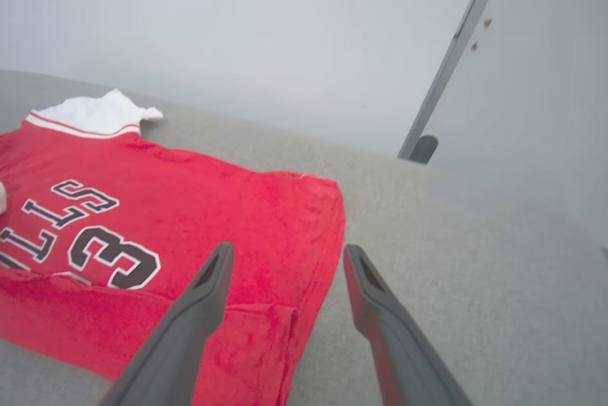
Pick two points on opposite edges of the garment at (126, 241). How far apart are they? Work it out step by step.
Real size ≈ 22.7 cm
Opposite edges: (79, 366), (162, 147)
Size in the image = sqrt((162 - 79)^2 + (366 - 147)^2) = 234 px
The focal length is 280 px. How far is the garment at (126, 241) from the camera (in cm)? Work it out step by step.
Distance from the camera = focal length * real size / size in the image = 280 * 22.7 / 234 = 27.2 cm
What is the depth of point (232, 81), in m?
0.58
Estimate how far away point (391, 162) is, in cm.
37.5
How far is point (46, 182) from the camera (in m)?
0.29
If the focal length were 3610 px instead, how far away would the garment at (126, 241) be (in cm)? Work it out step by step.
Distance from the camera = focal length * real size / size in the image = 3610 * 22.7 / 234 = 350.2 cm
